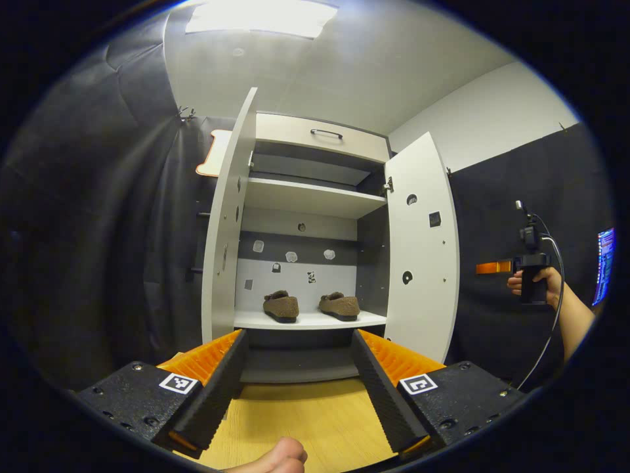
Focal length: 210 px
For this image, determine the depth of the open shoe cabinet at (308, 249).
842 mm
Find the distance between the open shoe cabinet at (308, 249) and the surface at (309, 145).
455 mm
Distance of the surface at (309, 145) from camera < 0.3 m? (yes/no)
no
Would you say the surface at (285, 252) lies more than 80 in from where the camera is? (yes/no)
no
